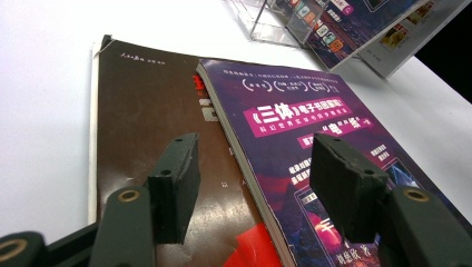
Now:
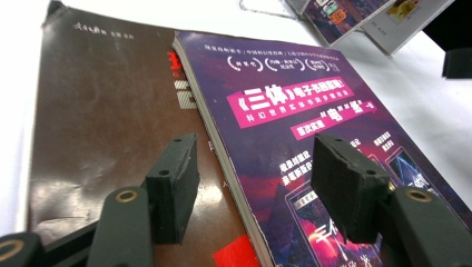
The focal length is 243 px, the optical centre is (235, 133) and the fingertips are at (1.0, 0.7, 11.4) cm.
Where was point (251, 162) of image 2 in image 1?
[265, 165]
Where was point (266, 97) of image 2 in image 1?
[276, 113]
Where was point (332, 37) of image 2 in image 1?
[331, 63]
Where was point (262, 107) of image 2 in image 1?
[272, 121]
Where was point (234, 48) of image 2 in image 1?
[247, 72]
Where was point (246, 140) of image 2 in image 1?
[260, 147]
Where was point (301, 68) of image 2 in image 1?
[304, 89]
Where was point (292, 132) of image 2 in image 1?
[299, 142]
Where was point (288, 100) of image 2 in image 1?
[295, 116]
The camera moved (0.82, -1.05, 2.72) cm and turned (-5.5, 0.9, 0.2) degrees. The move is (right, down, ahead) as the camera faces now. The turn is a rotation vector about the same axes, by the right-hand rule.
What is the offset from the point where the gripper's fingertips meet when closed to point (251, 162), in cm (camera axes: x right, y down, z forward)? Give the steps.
In image 1: (265, 165)
Lens distortion: small
Without the rotation = (265, 165) rotated by (5.5, -0.9, -0.2) degrees = (261, 141)
Disparity in y = 141 - 162 = -21 px
Pixels from centre = 141 - 133 = 8 px
Depth = (focal length · move down - pixels from centre · move ahead) / disparity = (243 · (-1.05) - 8 · 2.72) / (-21) = (-255.15 - 21.76) / (-21) = -276.91 / (-21) = 13.2 cm
Right of the camera = (x - centre x) · depth / focal length = (251 - 235) · 13.2 / 243 = 0.9 cm
Down from the camera = (y - centre y) · depth / focal length = (162 - 133) · 13.2 / 243 = 1.6 cm
Offset = (right, down, depth) - fingertips = (0.9, 1.6, 13.2) - (1.0, 0.7, 11.4) = (-0.1, 0.9, 1.8) cm
Is that point where the fingertips would close? no
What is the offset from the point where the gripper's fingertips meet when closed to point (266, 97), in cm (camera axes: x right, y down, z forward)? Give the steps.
In image 1: (276, 113)
Lens distortion: small
Without the rotation = (276, 113) rotated by (5.5, -0.9, -0.2) degrees = (272, 89)
Disparity in y = 89 - 97 = -8 px, too small to triangulate
Estimated depth ≈ 16.4 cm
Right of the camera = (x - centre x) · depth / focal length = (266 - 235) · 16.4 / 243 = 2.1 cm
Down from the camera = (y - centre y) · depth / focal length = (97 - 133) · 16.4 / 243 = -2.4 cm
Offset = (right, down, depth) - fingertips = (2.1, -2.4, 16.4) - (1.0, 0.7, 11.4) = (1.1, -3.1, 5.0) cm
Is that point where the fingertips would close? no
